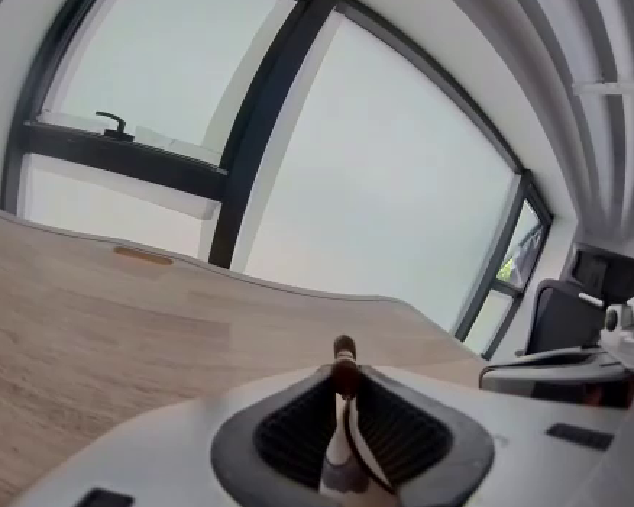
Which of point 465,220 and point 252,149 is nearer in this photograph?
point 252,149

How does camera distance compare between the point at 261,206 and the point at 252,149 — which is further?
the point at 261,206

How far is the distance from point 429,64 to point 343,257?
1.004 metres

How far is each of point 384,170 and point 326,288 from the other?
1.964ft

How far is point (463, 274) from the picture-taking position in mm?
1297

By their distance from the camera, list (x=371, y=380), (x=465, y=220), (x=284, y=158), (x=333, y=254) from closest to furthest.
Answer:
1. (x=371, y=380)
2. (x=284, y=158)
3. (x=333, y=254)
4. (x=465, y=220)

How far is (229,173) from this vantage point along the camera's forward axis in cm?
65.5

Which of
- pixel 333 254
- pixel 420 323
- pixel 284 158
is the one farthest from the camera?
pixel 333 254

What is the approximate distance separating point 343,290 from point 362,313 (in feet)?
1.874

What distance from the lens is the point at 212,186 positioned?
2.188ft

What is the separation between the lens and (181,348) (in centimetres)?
20.7

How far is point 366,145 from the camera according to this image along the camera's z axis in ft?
2.793

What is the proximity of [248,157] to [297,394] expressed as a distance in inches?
27.64

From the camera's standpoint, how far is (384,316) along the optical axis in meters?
0.473

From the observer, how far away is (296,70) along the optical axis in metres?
0.594

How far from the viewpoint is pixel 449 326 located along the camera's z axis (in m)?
1.426

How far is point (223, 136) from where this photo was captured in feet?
2.265

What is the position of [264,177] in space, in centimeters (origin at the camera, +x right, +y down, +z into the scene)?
(-19.4, -27.4, 76.9)

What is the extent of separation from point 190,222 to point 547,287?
139.5 cm

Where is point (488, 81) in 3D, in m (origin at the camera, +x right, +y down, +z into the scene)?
(0.777, -0.827, 0.687)

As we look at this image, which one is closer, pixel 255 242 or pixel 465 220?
pixel 255 242

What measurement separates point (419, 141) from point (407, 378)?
3.664ft

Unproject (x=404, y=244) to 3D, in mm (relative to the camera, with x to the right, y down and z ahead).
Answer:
(446, -50, 1057)
